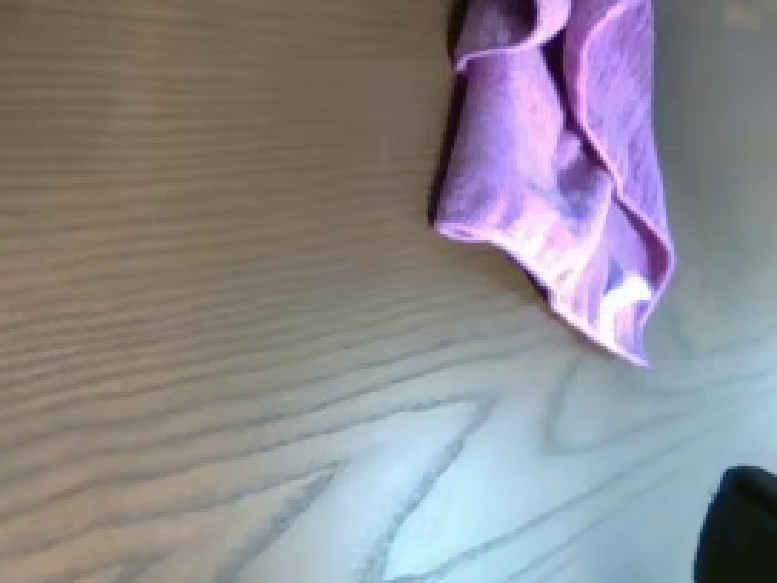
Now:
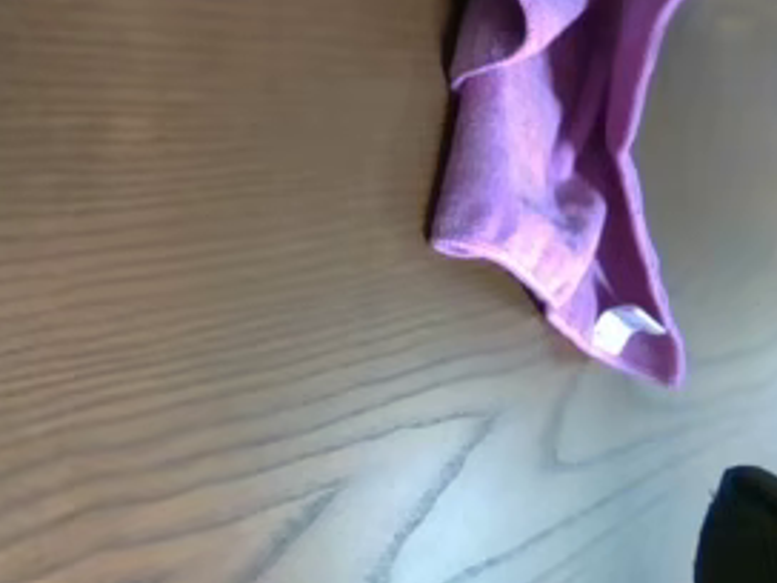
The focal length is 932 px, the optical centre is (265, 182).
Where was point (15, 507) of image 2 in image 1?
[16, 481]
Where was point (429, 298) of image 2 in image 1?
[433, 281]
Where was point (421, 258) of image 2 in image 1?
[425, 240]
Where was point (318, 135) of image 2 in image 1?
[324, 114]
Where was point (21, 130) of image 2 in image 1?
[26, 101]
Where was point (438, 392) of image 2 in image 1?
[439, 375]
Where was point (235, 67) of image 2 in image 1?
[242, 43]
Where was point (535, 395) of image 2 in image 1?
[536, 380]
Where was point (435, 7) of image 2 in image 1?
out of view
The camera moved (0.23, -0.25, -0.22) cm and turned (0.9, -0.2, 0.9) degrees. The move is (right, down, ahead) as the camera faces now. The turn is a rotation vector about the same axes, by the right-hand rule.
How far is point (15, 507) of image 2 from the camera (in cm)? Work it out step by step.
In image 1: (16, 481)
Lens distortion: small
Without the rotation = (16, 481) rotated by (-0.9, 0.2, -0.9) degrees = (23, 501)
Parallax in x = 23 − 15 = 8 px, too small to triangulate
Depth by eye ≈ 22.7 cm
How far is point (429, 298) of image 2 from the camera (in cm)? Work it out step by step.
In image 1: (433, 281)
Lens distortion: small
Without the rotation = (433, 281) rotated by (-0.9, 0.2, -0.9) degrees = (438, 293)
Parallax in x = 438 − 429 = 9 px, too small to triangulate
Depth by eye ≈ 36.5 cm
